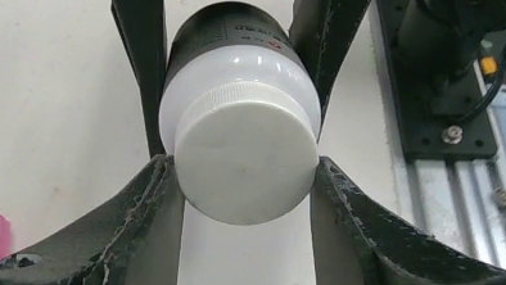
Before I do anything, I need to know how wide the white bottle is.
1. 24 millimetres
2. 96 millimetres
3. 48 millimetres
3
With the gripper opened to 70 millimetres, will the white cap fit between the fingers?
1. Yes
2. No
1
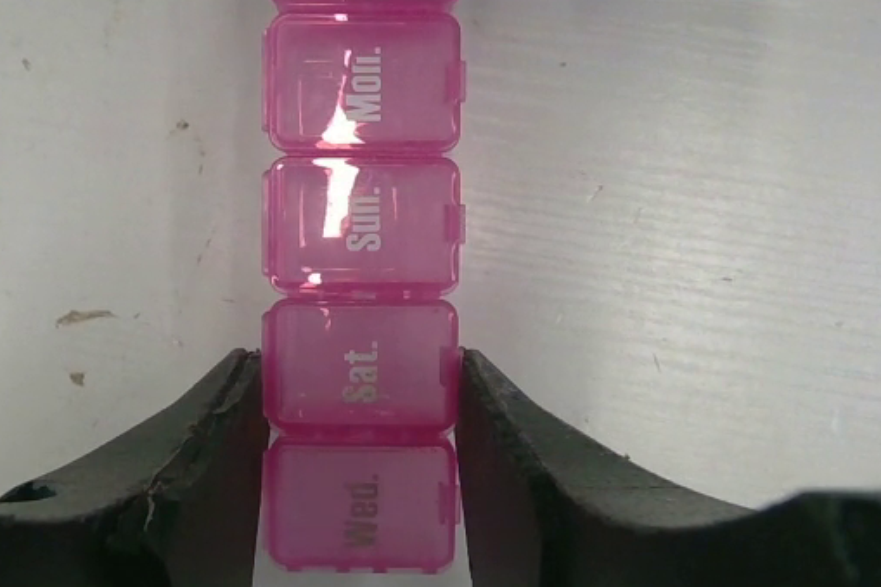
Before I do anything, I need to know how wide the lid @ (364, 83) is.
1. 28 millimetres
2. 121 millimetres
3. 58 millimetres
1
